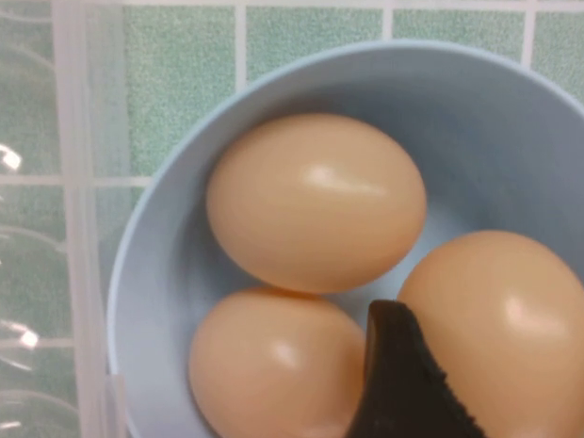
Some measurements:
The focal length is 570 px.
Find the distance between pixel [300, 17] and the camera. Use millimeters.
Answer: 150
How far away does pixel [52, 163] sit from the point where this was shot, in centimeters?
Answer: 14.6
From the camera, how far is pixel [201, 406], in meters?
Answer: 0.127
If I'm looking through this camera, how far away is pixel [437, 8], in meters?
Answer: 0.152
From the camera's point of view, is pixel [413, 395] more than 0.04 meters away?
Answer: yes
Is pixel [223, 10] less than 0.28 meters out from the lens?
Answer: yes
